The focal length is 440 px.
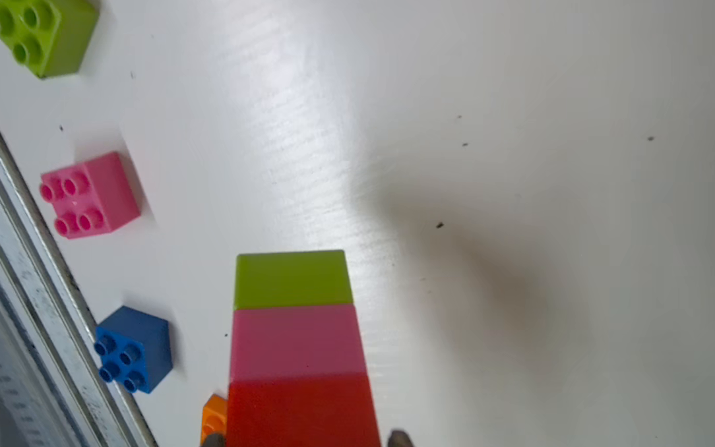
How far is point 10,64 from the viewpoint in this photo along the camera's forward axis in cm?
18.7

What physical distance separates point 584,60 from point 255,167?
0.116 meters

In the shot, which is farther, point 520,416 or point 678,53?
point 520,416

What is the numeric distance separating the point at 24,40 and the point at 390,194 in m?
0.157

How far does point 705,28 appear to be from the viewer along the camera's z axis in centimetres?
13.1

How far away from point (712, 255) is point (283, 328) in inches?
5.32

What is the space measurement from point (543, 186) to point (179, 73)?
139 mm

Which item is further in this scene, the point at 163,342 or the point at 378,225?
the point at 163,342

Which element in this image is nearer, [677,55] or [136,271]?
[677,55]

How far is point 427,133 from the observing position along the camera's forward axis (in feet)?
0.514

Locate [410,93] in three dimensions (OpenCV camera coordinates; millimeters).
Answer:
(17, -41, 153)

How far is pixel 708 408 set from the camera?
6.79 inches

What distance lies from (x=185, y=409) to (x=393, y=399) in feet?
0.411

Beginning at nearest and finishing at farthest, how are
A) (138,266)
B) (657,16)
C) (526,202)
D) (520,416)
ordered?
(657,16) → (526,202) → (520,416) → (138,266)

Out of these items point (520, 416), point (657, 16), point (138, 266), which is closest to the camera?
point (657, 16)

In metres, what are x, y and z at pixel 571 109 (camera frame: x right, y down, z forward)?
(0.064, -0.033, 0.145)

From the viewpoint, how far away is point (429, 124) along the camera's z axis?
0.155 m

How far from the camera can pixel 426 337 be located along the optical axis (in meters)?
0.189

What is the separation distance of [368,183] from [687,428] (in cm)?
14.0

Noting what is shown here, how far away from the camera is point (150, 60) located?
0.169 meters

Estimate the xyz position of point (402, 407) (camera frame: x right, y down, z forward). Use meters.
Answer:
(0.019, 0.077, 0.207)

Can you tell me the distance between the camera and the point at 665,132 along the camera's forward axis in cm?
14.2

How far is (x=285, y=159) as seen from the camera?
0.564ft
